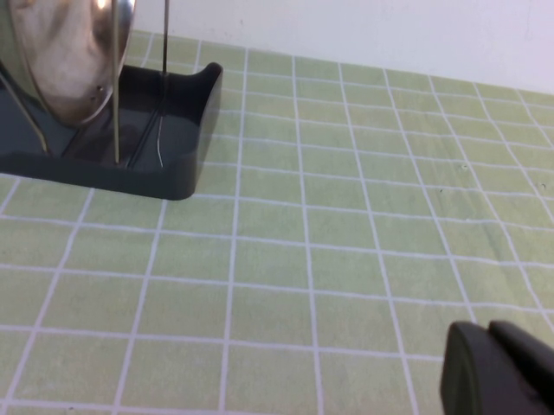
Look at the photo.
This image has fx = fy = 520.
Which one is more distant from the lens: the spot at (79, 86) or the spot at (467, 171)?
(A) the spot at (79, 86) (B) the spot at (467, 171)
B
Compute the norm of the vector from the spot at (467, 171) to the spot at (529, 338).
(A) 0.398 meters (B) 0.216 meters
A
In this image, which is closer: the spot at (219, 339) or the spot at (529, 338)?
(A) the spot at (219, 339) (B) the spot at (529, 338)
B
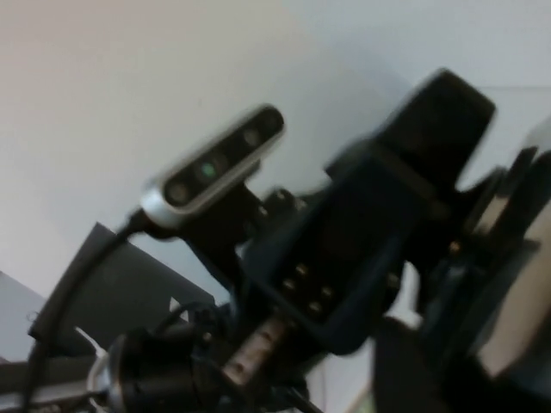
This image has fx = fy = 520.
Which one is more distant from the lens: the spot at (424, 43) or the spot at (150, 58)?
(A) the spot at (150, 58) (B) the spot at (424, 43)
A
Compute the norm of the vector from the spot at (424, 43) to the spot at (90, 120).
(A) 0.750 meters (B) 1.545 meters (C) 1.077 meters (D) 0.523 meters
A
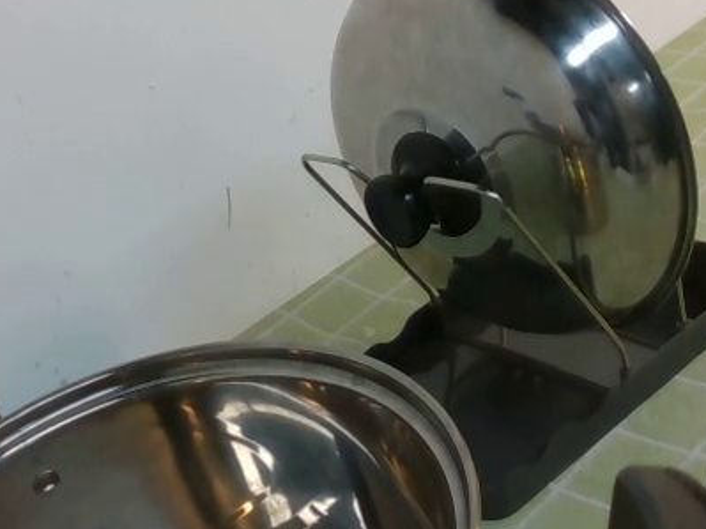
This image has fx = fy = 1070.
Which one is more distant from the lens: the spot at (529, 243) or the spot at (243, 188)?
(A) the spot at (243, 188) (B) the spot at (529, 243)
A
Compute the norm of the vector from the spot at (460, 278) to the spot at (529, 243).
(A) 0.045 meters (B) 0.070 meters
B
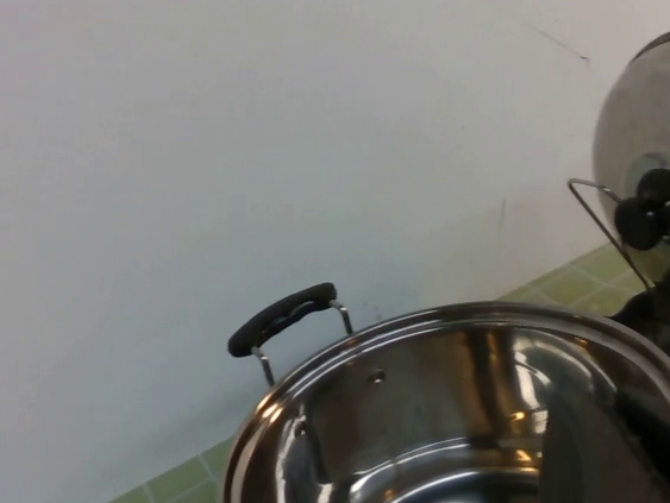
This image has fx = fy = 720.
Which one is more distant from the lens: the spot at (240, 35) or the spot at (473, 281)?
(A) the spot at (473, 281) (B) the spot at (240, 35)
A
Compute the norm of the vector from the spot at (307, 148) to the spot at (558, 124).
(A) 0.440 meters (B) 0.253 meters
B
